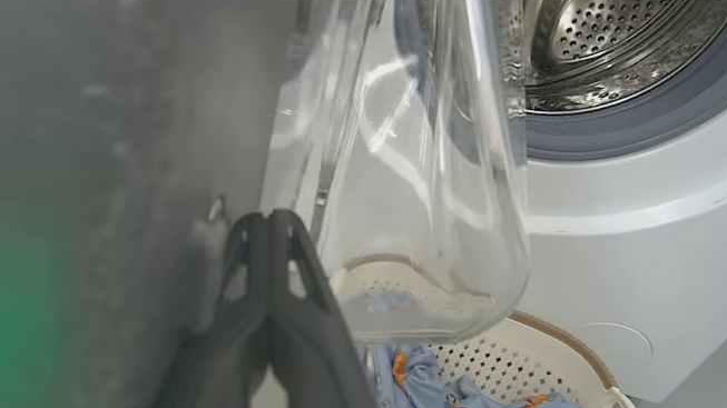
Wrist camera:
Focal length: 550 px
Depth estimate for the surface at (681, 371), please. [cm] Roughly is fine. Approximately 68 centimeters.
How far is the surface at (628, 340) from me, looking through this camera (cm)? Roughly is fine. Approximately 66 centimeters.
What's the depth to the surface at (657, 258) (cm)? Roughly is fine. Approximately 58 centimeters.
Depth check: which is nearer the camera, the surface at (651, 397) or the surface at (685, 189)? The surface at (685, 189).
Roughly how far is the surface at (657, 258) from the surface at (628, 340) in the actual scene (cm)? Roughly is fine. Approximately 12 centimeters.
From the camera's point of view, is the surface at (586, 146) more than 70 centimeters away? Reply YES or NO. NO.
For this image, determine the depth of the surface at (593, 292). [cm] Roughly is fine. Approximately 62 centimeters.
dist the surface at (586, 146) to the surface at (593, 292) (cm)? Roughly is fine. Approximately 17 centimeters.
